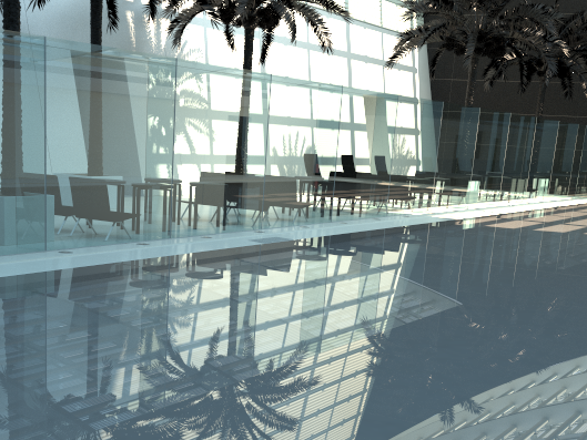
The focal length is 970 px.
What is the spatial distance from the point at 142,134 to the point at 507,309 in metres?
6.25

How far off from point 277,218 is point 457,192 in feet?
32.1

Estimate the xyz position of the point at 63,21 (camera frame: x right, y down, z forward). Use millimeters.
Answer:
(-5149, -4332, 22841)

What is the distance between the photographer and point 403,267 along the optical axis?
14.0m

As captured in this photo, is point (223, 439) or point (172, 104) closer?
point (223, 439)

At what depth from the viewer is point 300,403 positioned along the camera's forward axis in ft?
20.7

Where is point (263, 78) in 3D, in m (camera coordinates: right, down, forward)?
(-0.53, -2.34, 17.41)

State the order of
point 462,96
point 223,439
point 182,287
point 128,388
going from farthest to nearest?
point 462,96, point 182,287, point 128,388, point 223,439

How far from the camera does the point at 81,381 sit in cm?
649

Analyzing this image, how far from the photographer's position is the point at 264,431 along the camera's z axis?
18.5 ft

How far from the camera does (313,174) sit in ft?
63.7

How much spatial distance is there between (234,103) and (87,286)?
22.2 feet

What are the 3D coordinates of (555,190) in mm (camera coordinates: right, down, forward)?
(9280, -944, 36095)

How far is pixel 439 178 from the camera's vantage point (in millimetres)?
25608

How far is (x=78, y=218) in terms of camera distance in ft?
43.9

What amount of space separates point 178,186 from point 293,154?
3730 mm

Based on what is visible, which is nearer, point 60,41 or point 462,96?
point 60,41

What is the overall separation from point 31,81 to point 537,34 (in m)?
20.5

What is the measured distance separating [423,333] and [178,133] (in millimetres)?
7243

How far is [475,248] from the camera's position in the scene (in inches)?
682

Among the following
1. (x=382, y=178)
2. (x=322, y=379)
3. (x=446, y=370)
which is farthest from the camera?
(x=382, y=178)

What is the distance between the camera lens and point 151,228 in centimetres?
1489

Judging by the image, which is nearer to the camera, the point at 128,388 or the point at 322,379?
the point at 128,388
